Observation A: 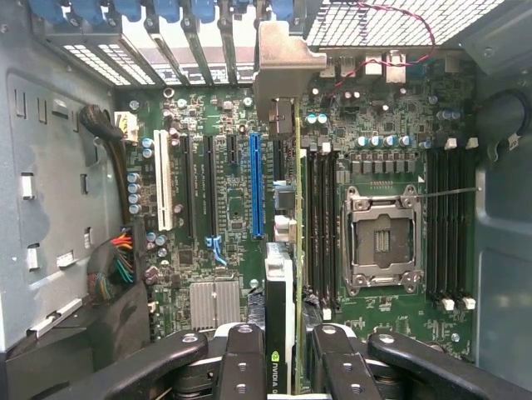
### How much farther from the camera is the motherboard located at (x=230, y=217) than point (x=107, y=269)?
0.067 m

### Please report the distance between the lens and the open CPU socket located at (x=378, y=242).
0.303 m

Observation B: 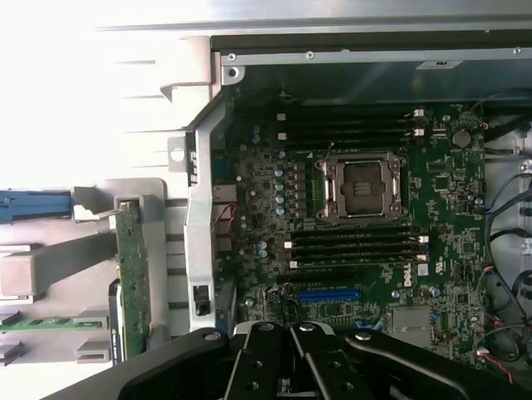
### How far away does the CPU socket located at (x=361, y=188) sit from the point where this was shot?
0.359 m

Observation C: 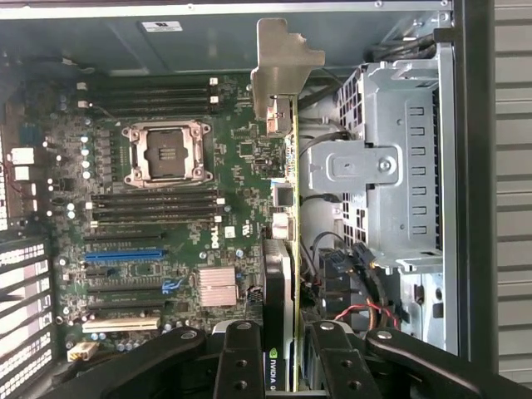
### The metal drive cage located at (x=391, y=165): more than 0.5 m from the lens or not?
no

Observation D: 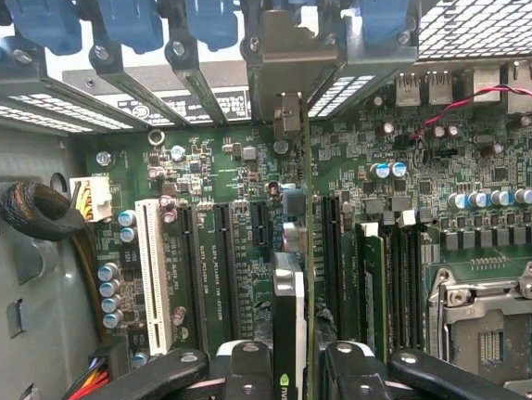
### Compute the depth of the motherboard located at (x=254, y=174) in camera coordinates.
0.209 m

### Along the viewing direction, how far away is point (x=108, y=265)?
0.207 m

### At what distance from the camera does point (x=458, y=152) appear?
0.210 m

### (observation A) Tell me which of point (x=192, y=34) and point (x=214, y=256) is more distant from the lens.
point (x=214, y=256)

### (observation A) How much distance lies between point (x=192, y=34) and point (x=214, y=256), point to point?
0.182 m

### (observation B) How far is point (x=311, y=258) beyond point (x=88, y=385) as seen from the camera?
0.282 m

